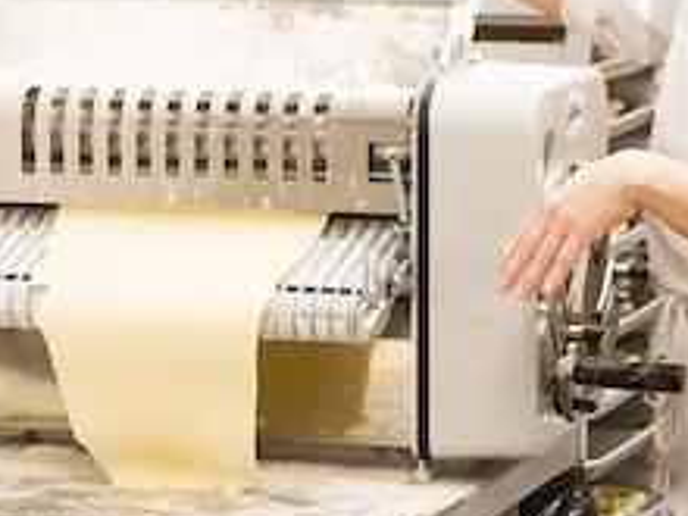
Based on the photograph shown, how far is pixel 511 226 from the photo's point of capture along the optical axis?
277cm

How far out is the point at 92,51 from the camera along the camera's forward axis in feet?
9.76

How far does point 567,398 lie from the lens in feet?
9.65

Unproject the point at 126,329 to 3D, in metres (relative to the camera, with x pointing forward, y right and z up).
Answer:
(2.77, -0.20, -0.07)

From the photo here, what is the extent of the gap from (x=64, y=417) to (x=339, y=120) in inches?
16.6

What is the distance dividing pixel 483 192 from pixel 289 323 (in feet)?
0.73

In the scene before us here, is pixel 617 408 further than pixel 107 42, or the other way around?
pixel 617 408

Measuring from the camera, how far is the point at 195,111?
9.34 ft

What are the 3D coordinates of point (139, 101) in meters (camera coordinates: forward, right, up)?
(2.86, -0.20, 0.15)

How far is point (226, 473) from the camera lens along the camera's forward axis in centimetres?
278

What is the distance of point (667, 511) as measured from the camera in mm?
3252

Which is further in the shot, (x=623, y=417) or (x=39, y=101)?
(x=623, y=417)

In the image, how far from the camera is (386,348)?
287cm

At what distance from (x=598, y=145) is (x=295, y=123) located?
423mm

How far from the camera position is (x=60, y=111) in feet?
9.41

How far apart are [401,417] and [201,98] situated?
37 cm

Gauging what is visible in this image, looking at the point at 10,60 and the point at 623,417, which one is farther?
the point at 623,417

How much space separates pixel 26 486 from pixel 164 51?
18.4 inches

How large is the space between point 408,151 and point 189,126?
22 centimetres

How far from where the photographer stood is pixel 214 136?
283 cm

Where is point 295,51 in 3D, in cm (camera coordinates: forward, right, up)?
(292, -5, 21)
